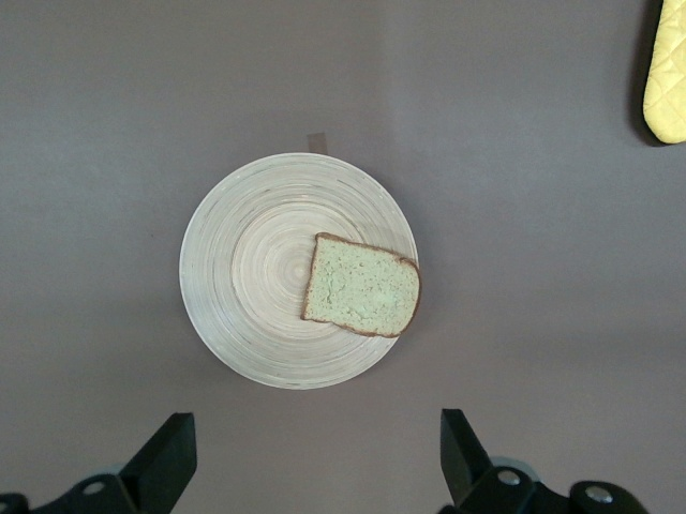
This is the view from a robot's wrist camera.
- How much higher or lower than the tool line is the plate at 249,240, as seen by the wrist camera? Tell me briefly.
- Estimate: 5.6 cm up.
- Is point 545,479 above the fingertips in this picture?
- No.
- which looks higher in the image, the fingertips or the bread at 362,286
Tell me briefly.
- In the image, the bread at 362,286 appears higher than the fingertips.
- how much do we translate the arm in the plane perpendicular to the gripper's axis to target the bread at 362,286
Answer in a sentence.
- Shift it 3.0 cm to the right and 0.0 cm up.
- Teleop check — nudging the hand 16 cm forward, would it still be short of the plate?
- yes
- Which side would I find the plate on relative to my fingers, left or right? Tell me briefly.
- My answer: left.
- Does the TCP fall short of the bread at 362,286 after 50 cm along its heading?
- no
